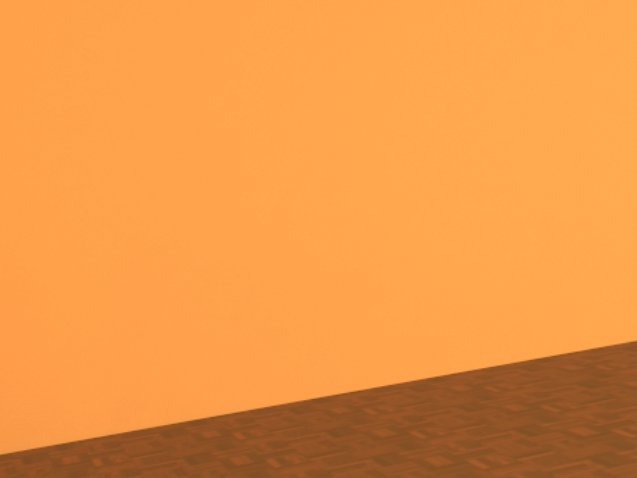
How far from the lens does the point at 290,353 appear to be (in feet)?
13.8

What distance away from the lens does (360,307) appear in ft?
14.0

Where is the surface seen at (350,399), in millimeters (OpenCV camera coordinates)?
(108, 532, 4128)

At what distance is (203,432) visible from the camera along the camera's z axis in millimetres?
3885

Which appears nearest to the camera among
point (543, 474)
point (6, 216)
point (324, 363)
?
point (543, 474)

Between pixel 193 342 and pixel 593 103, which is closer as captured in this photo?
pixel 193 342

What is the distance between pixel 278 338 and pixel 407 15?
1.21 meters

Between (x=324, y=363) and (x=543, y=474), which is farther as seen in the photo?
(x=324, y=363)

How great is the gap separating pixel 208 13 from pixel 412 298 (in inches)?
47.4

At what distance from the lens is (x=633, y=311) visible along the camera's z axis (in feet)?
15.0

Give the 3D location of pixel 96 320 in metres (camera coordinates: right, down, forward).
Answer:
(-0.71, 0.26, 4.02)

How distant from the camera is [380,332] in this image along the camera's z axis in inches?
169

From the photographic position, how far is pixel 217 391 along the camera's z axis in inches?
163

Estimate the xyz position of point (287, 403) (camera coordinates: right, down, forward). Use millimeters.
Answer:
(-100, 552, 4193)

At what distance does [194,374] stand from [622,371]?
141cm

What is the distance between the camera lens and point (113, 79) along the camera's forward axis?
4.01 metres

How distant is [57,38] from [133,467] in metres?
1.38

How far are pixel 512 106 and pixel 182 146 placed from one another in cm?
121

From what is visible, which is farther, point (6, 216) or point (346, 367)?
point (346, 367)

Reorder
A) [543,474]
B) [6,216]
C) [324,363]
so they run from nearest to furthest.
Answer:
[543,474]
[6,216]
[324,363]

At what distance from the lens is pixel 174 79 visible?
4064 millimetres

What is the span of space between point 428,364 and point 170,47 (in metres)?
1.41

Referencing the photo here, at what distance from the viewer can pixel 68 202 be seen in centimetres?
398
